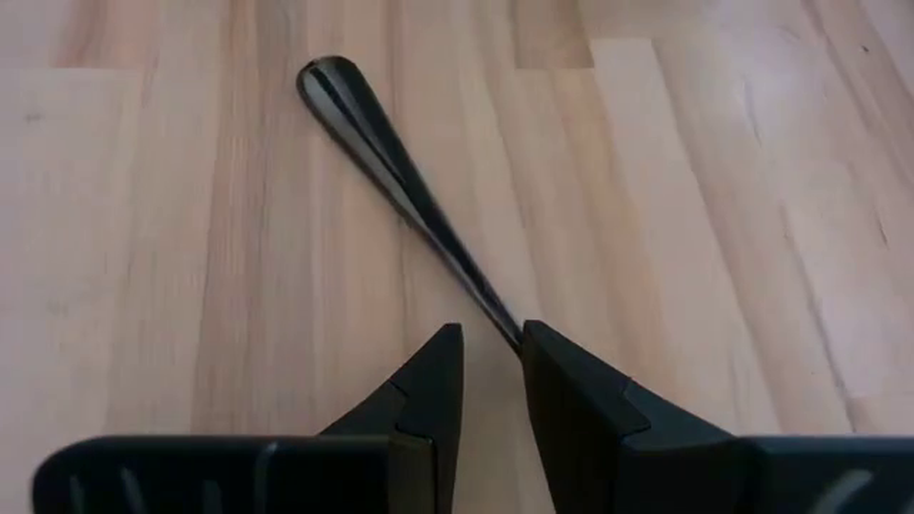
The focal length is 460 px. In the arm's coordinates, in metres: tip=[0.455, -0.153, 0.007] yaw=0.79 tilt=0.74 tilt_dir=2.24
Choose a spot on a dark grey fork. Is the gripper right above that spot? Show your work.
Dark grey fork: at (400, 164)
Spot straight below the gripper: (490, 346)
Offset right in the picture ≈ -0.025 m
Offset up in the picture ≈ 0.049 m
Picture right, in the arm's axes = (cos(yaw), sin(yaw)) = (cos(0.79), sin(0.79)) = (0.704, 0.710)
Picture up, in the arm's axes = (-sin(yaw), cos(yaw)) = (-0.710, 0.704)
Move = offset right × picture right + offset up × picture up = -0.025 × (0.704, 0.710) + 0.049 × (-0.710, 0.704) = (-0.052, 0.017) m
Goal = tip + move = (0.455, -0.153) + (-0.052, 0.017) = (0.403, -0.136) m
Length of the move = √((-0.052)² + 0.017²) = 0.055 m
Lined up (within 0.02 m)? 0.055 ≥ 0.02, so no
